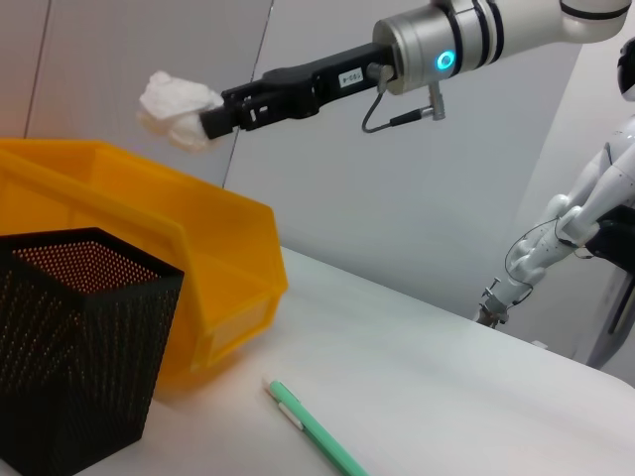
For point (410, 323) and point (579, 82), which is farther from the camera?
Point (579, 82).
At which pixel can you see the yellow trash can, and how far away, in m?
(198, 238), 0.53 m
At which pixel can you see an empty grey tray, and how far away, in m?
This image doesn't seem to have an empty grey tray in it.
